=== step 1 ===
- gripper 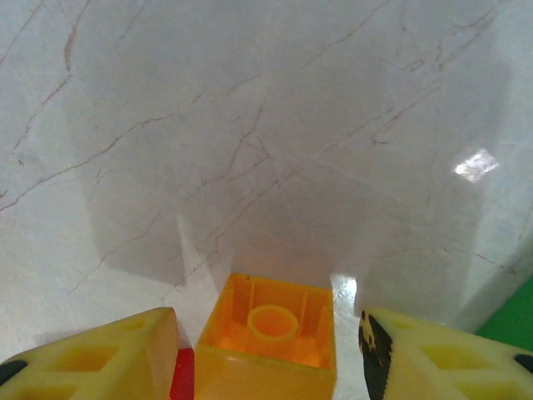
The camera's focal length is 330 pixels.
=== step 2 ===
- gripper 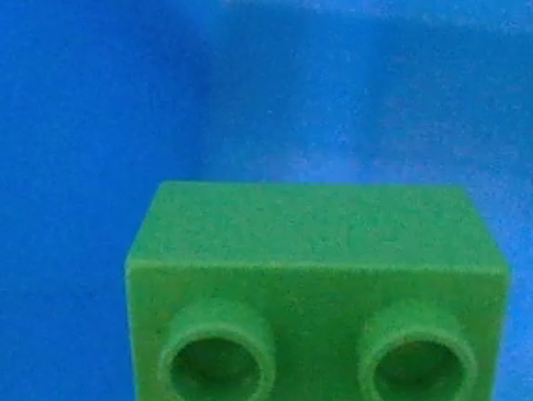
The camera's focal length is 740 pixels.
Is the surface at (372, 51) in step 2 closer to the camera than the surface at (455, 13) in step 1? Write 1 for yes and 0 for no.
0
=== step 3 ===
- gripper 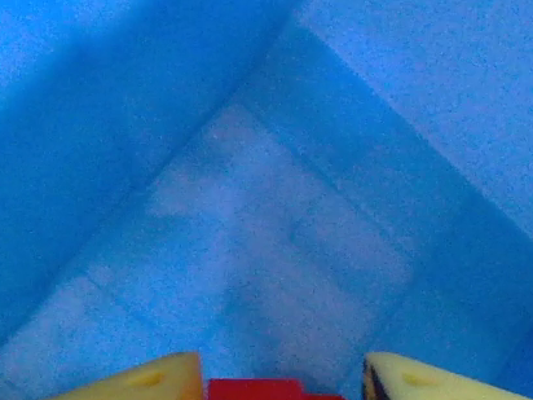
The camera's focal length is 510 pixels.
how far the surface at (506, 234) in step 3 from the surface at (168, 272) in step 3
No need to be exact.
0.11 meters
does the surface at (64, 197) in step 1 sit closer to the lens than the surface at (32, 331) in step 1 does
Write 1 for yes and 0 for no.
1
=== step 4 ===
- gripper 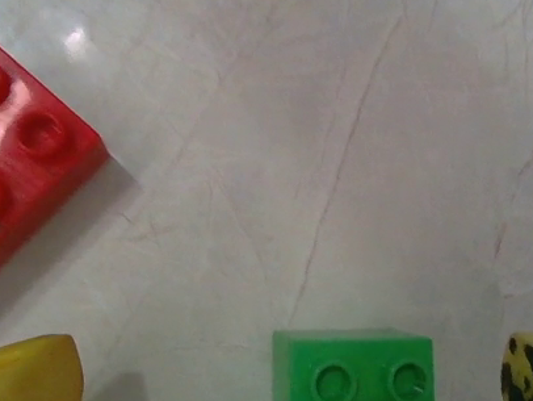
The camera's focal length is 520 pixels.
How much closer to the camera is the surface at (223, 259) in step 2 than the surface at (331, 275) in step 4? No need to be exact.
0.07 meters
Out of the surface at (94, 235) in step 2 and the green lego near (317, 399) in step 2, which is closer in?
the green lego near (317, 399) in step 2
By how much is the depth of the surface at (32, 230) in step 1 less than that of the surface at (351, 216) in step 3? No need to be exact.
0.05 meters
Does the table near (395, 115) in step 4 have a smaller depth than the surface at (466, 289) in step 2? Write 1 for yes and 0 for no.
0
